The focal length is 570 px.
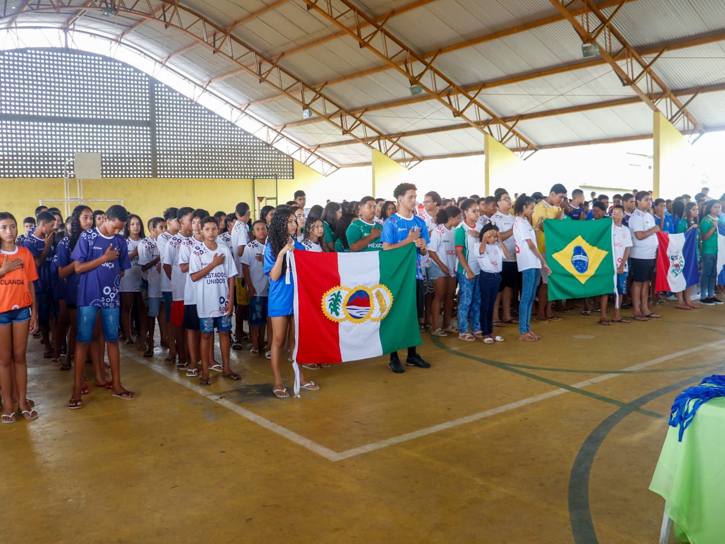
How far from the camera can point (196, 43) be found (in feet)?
61.2

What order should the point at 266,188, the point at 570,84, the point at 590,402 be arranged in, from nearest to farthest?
the point at 590,402 < the point at 570,84 < the point at 266,188

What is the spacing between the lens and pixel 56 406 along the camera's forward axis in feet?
14.7

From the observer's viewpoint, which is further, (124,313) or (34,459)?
(124,313)

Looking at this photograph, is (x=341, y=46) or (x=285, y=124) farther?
(x=285, y=124)

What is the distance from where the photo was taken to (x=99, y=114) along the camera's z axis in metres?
20.2

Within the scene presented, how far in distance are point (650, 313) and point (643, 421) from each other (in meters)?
4.45

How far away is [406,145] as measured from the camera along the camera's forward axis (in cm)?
2261

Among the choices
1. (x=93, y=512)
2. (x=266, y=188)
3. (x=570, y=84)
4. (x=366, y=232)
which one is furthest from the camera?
(x=266, y=188)

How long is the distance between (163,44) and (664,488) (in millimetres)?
21212

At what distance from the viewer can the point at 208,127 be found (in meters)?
22.9

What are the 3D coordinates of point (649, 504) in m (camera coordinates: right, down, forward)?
(1.42, 1.15, 2.86)

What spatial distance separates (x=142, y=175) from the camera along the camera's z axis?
70.3 feet

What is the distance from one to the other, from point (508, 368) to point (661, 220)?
509cm

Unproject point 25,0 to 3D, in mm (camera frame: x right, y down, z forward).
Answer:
(-9546, -7682, 15923)

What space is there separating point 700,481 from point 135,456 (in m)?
3.02

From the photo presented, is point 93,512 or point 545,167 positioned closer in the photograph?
point 93,512

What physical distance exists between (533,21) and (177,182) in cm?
1453

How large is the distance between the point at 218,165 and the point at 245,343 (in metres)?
17.9

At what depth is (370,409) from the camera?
433 cm

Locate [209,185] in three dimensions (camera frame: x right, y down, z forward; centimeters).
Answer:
(-621, -350, 2293)

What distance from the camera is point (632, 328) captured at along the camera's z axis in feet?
23.7

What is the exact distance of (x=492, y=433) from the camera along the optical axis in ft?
12.5
